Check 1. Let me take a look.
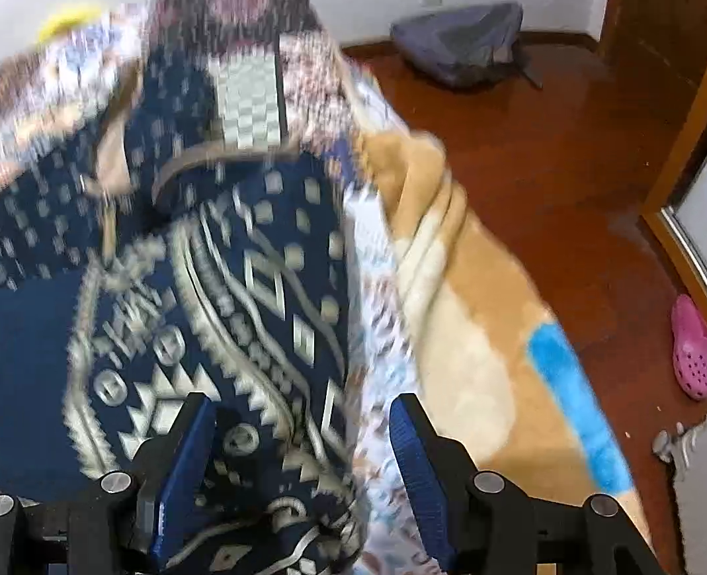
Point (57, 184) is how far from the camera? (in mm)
285mm.
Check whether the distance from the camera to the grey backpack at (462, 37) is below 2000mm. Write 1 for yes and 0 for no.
1
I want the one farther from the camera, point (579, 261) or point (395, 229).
Point (579, 261).
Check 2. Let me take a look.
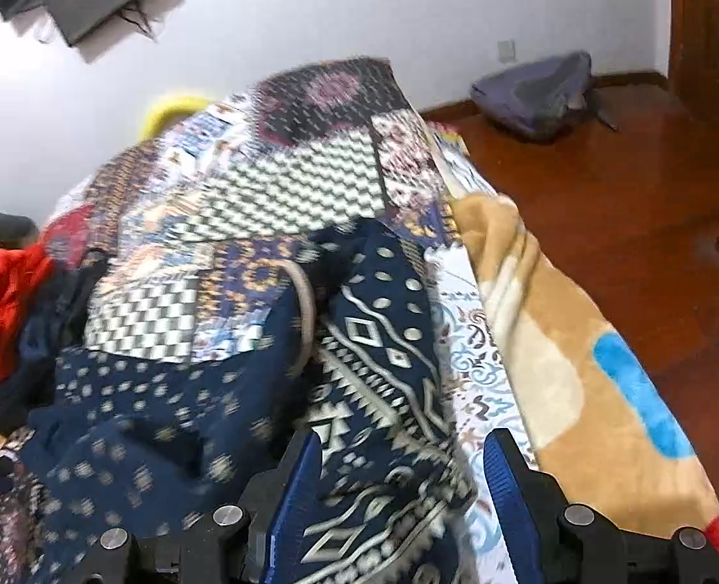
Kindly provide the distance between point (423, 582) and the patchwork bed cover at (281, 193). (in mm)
476mm.
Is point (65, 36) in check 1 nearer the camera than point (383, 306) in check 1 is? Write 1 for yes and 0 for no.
0
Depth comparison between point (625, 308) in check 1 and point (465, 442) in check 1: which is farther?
Point (625, 308) in check 1.
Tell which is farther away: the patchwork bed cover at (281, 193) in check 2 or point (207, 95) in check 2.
Point (207, 95) in check 2.
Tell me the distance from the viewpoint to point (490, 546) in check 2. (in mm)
141mm.
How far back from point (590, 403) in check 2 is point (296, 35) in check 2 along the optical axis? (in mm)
958mm.
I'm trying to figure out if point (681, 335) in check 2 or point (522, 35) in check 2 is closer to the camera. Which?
Point (681, 335) in check 2.
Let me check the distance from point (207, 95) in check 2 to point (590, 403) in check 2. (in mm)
1475mm.
